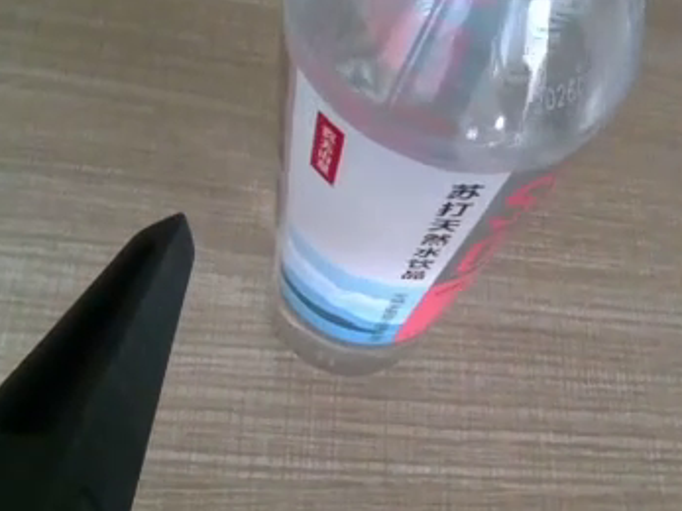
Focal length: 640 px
please estimate depth for the spot at [403, 480]
In centimetres, please. Tell me briefly. About 23.1 centimeters.
Measured from the camera, is the spot at [166, 484] farther than the spot at [197, 173]? no
From the camera's point of view, which is nearer: the spot at [433, 111] or the spot at [242, 291]? Tell me briefly. The spot at [433, 111], by the look of it.
What is the distance between the camera and the spot at [4, 154]? In centimetres, please. Tell me briefly. Looks like 25.4 centimeters.
Report the depth value at the spot at [539, 482]. In centimetres, please. Tell me briefly. Roughly 23.6 centimeters.
